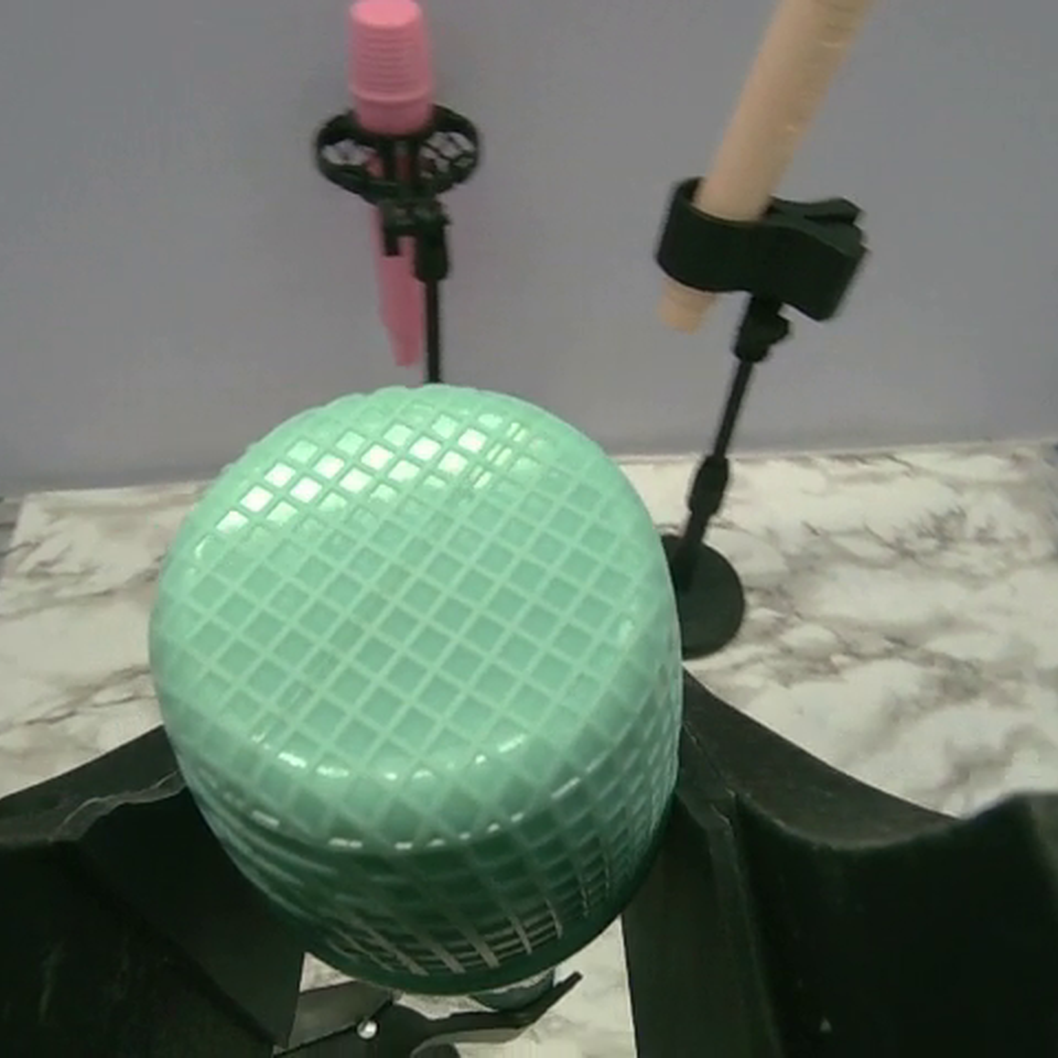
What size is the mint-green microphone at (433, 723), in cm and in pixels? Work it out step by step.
True span ≈ 6.2 cm
Edge pixels: (357, 394), (494, 987)
Span in the image = sqrt((494 - 357)^2 + (987 - 394)^2) = 609 px
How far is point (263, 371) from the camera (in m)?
0.657
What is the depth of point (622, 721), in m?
0.070
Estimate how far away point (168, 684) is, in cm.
7.2
